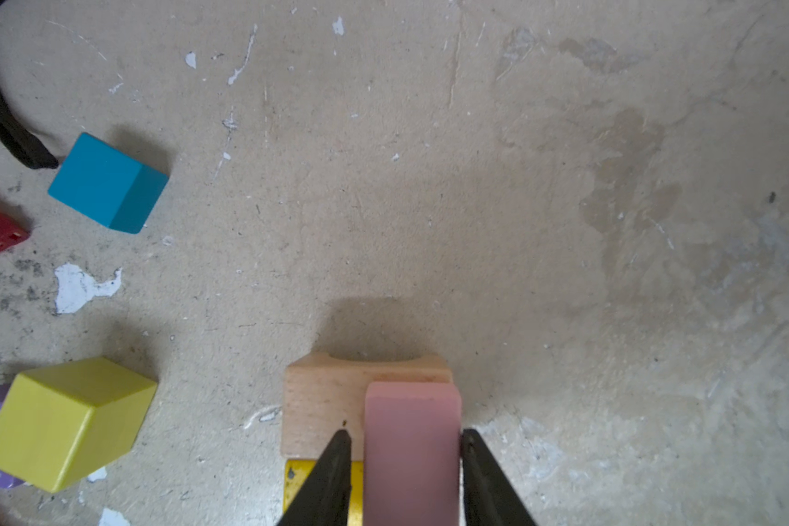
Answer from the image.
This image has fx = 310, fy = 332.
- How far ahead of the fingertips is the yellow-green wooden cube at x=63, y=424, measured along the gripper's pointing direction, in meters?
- 0.013 meters
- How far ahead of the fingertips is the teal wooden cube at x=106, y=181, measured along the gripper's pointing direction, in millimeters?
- 70 millimeters
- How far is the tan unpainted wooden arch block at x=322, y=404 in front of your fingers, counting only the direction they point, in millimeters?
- 16 millimeters
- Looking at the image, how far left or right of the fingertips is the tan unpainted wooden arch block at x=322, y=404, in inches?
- 1.1 inches left
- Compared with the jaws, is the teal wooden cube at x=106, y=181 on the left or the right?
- left
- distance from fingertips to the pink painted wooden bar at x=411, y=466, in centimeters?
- 0.5 centimeters
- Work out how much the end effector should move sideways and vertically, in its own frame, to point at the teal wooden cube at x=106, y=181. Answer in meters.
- 0.121 meters left, 0.061 meters up
